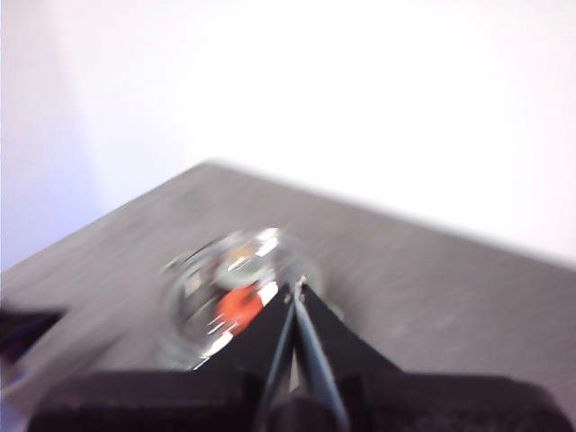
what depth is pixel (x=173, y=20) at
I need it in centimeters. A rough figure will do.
The camera is 101 cm from pixel (x=173, y=20).
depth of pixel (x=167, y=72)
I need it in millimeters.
About 1113 mm from the camera.
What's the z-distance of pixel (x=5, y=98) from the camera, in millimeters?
Pixel (x=5, y=98) sits about 1222 mm away.
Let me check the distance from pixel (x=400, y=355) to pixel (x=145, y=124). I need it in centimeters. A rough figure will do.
It's about 104 cm.
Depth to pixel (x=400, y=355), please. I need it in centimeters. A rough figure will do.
About 64 cm.
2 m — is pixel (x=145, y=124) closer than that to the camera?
Yes
